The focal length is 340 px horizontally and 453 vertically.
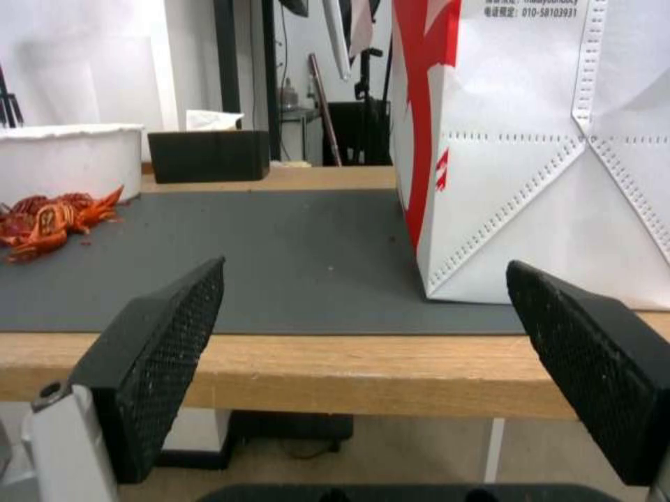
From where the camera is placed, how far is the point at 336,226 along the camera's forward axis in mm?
430

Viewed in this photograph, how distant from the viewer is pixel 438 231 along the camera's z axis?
240 millimetres

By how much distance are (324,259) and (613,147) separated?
233mm

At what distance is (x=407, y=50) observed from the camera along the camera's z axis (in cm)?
29.7

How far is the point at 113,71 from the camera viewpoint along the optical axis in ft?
2.611

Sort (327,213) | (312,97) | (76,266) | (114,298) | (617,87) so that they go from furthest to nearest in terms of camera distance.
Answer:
(312,97)
(327,213)
(76,266)
(114,298)
(617,87)

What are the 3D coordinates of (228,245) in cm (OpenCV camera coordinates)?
(-12.3, -0.5, 38.7)

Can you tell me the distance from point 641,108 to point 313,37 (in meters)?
2.672

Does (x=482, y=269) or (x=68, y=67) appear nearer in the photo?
(x=482, y=269)

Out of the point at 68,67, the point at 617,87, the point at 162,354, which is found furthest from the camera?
the point at 68,67

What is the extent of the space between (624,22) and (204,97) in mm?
962

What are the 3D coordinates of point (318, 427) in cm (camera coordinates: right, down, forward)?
(-6.0, 44.9, 115.2)

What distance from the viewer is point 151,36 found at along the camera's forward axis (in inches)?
31.18

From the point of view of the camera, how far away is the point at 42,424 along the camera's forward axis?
61 mm

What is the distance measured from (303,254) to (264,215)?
0.480 feet

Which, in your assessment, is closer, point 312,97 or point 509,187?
point 509,187

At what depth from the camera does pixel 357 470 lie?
1.102 meters

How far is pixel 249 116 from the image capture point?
46.15 inches

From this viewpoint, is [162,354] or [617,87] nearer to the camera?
[162,354]

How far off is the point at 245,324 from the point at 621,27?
274 mm

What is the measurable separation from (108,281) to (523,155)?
0.355m

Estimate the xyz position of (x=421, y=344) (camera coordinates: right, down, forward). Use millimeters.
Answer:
(55, 45, 220)

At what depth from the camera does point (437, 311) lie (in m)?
0.248
